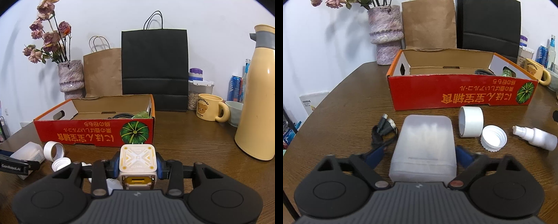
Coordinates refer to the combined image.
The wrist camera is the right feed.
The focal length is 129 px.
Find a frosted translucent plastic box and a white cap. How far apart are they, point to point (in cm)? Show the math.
Frosted translucent plastic box: pixel (425, 137), depth ≈ 13.4 cm
White cap: pixel (493, 137), depth ≈ 15.6 cm
Difference in the image plane ≈ 9.7 cm
Depth difference = 15.6 - 13.4 = 2.2 cm
Distance = √(difference in the image plane² + depth difference²) = √(9.7² + 2.2²) = 9.9 cm
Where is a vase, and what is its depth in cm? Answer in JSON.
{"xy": [386, 34], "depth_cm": 37.9}
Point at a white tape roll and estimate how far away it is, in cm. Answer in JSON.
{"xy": [471, 121], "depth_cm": 15.4}
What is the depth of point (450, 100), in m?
0.22
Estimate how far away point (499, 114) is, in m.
0.22
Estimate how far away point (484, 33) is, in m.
0.35
